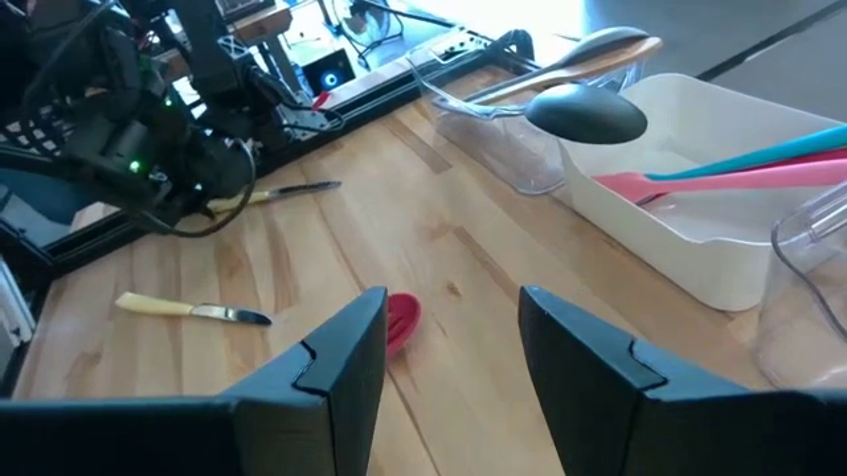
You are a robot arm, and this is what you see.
the white tray at 716,222 left/right from fingers ... right: 23.6 cm
the pink utensil at 813,173 horizontal side vs hand ... right
L/R of the teal utensil at 757,158 w.r.t. gripper ... right
the white tray at 716,222 along-axis offset from the fingertips ... 24.3 cm
